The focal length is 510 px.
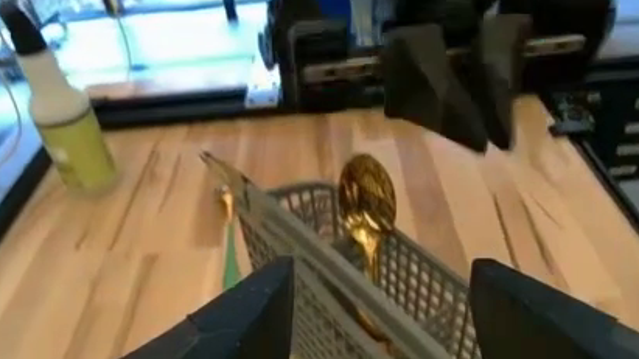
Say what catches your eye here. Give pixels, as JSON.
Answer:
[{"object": "gold spoon", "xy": [366, 202]}]

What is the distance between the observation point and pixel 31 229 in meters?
0.623

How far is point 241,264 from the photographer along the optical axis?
544 mm

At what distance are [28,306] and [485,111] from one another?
1.626ft

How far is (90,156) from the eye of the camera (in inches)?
25.19

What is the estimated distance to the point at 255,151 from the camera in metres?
0.722

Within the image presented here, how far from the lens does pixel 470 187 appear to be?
62.2 cm

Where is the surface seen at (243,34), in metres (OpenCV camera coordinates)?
(-0.449, -0.851, 3.011)

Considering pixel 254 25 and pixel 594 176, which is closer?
pixel 594 176

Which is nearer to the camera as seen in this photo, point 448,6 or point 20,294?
point 448,6

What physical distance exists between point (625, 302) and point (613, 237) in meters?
0.093

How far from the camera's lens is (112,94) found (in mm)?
869

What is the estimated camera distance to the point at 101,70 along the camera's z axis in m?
2.799

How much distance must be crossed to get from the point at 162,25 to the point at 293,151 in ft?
9.504

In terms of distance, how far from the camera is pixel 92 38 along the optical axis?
3.205 meters

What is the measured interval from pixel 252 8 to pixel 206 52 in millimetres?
657

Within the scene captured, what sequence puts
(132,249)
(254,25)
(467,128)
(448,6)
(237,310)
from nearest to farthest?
1. (237,310)
2. (467,128)
3. (448,6)
4. (132,249)
5. (254,25)

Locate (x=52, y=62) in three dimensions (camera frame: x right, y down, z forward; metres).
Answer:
(-0.310, -0.135, 0.590)
